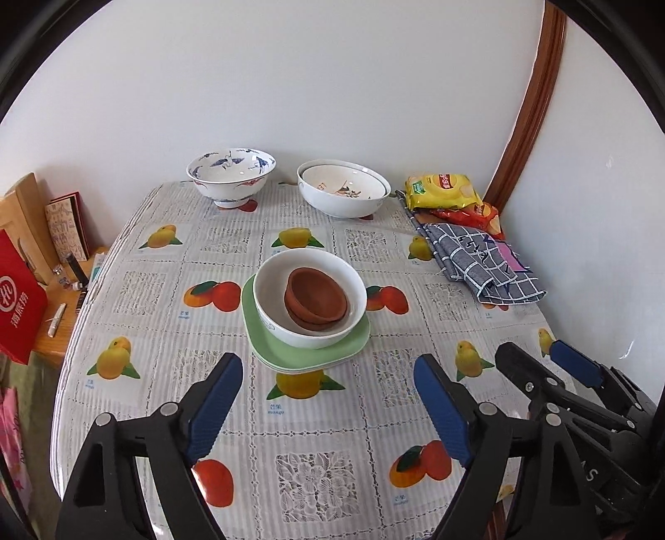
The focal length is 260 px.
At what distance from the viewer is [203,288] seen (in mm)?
334

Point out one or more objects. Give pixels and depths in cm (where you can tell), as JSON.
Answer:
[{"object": "fruit-print tablecloth", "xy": [316, 465], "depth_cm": 21.4}, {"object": "checked cloth", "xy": [478, 258]}, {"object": "wide white bowl", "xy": [343, 193]}, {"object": "blue-patterned footed bowl", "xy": [231, 175], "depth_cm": 50.3}, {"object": "red bag", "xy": [17, 299]}]

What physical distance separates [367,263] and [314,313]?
0.594 ft

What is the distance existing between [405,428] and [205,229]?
439 millimetres

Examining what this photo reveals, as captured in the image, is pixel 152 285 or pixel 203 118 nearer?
pixel 152 285

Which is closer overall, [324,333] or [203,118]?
[324,333]

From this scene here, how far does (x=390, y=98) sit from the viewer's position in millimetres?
461

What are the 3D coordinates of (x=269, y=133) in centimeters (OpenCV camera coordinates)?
(-13.4, -35.4, 49.2)

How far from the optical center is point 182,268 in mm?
348

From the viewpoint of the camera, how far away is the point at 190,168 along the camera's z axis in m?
0.41

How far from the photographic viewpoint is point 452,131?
52.9cm

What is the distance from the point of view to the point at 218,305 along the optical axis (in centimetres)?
32.1

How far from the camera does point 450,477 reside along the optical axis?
0.21 m

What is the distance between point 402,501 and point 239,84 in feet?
2.43

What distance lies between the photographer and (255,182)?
0.42 metres

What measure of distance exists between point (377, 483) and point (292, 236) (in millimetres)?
382

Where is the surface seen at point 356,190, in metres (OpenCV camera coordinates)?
(0.065, -0.228, 0.560)
